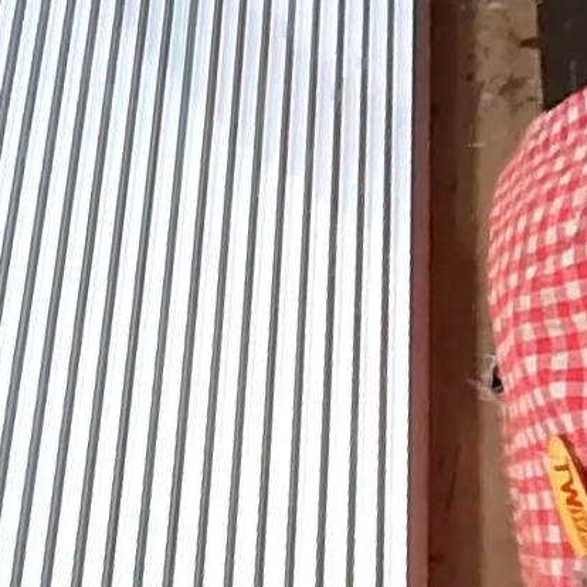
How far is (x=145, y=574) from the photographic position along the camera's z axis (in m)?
0.563

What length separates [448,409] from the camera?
0.542 metres

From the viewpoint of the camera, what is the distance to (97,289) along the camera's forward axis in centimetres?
63.1

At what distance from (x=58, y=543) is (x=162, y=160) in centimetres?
28.9

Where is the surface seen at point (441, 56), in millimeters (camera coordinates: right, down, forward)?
(107, -174, 612)

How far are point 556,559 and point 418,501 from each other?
0.280m

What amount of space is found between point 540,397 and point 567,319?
24mm

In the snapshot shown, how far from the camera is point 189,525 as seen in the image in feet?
1.913

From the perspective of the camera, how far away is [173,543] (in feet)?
1.894

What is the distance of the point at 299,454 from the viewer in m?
0.607

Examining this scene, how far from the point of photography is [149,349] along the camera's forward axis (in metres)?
0.624

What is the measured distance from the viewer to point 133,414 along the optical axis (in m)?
0.614

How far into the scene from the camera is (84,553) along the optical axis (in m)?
0.569

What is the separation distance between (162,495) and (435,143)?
0.319 metres

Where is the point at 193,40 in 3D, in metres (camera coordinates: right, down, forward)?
(-0.076, -0.191, 0.619)

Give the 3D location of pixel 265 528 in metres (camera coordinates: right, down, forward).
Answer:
(-0.020, 0.164, 0.583)

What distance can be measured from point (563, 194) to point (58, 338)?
458 mm

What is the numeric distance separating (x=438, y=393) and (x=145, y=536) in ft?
0.742
